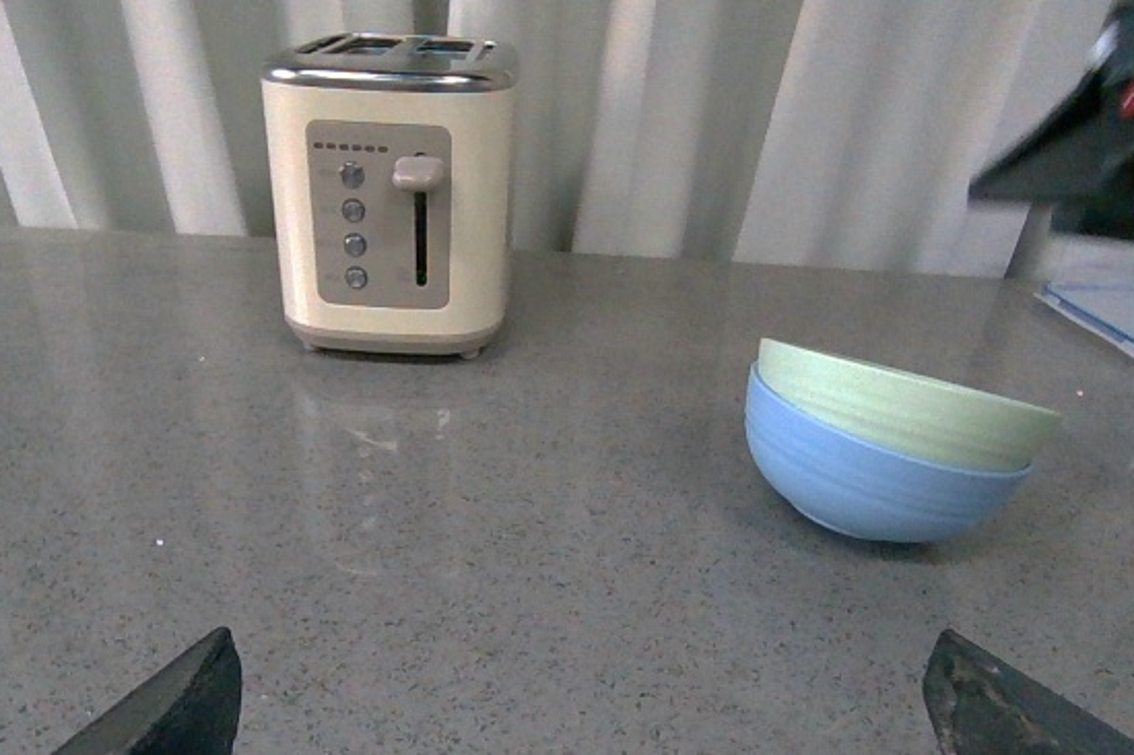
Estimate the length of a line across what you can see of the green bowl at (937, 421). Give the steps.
Real size ~ 3.0 cm
Edges: (893, 448), (912, 373)
Size in the image = sqrt((912 - 893)**2 + (448 - 373)**2) = 77 px
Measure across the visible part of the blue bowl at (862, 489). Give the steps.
Real size ~ 10.6 cm
Edges: (748, 431), (986, 518)
Size in the image = sqrt((986 - 748)**2 + (518 - 431)**2) = 253 px
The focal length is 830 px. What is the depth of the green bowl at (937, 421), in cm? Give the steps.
Depth = focal length * real size / size in the image = 830 * 3.0 / 77 = 32.3 cm
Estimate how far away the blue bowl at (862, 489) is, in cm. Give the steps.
Depth = focal length * real size / size in the image = 830 * 10.6 / 253 = 34.8 cm
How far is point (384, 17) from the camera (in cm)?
69.2
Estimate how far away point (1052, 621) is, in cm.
36.1
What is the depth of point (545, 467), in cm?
45.3
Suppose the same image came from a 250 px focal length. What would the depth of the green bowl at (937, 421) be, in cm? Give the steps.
Depth = focal length * real size / size in the image = 250 * 3.0 / 77 = 9.7 cm
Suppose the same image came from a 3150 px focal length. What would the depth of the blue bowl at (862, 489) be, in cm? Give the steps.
Depth = focal length * real size / size in the image = 3150 * 10.6 / 253 = 132.0 cm
